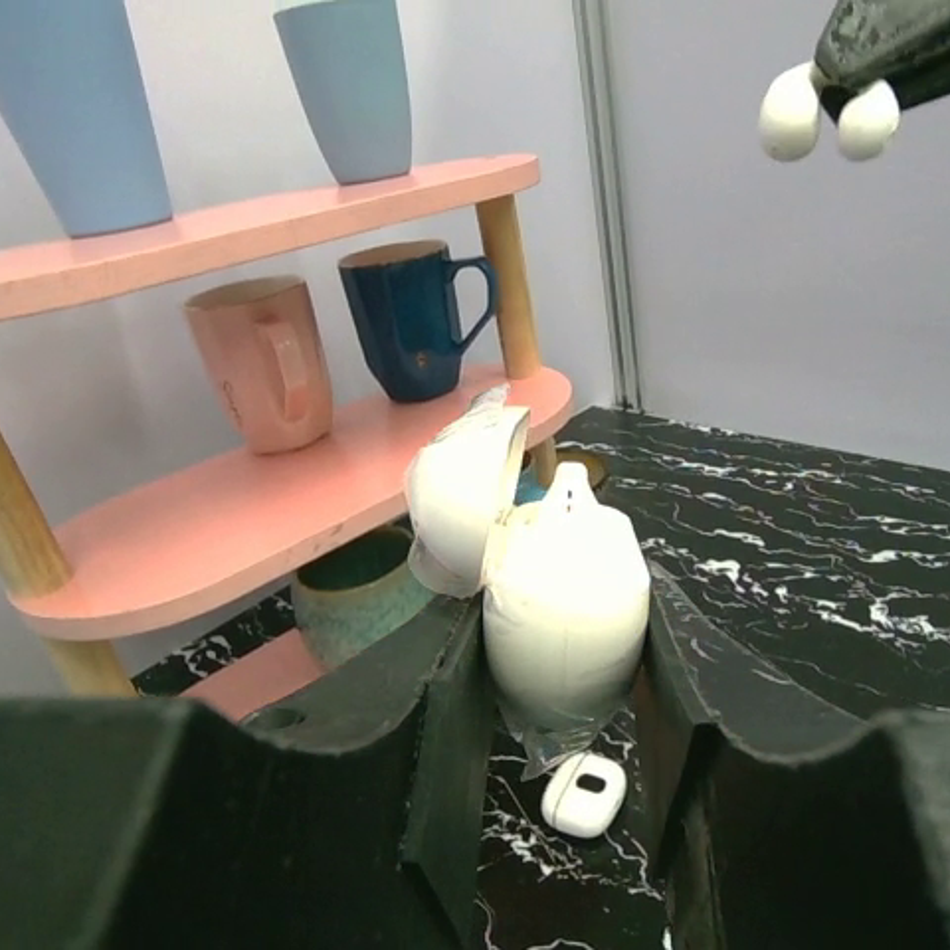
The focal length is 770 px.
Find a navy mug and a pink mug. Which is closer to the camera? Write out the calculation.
Navy mug: pixel (400, 285), depth ≈ 55.5 cm
Pink mug: pixel (256, 331), depth ≈ 49.3 cm
Depths: 49.3 < 55.5
Closer: pink mug
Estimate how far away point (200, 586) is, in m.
0.40
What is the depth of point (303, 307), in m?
0.52
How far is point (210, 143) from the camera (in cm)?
61.8
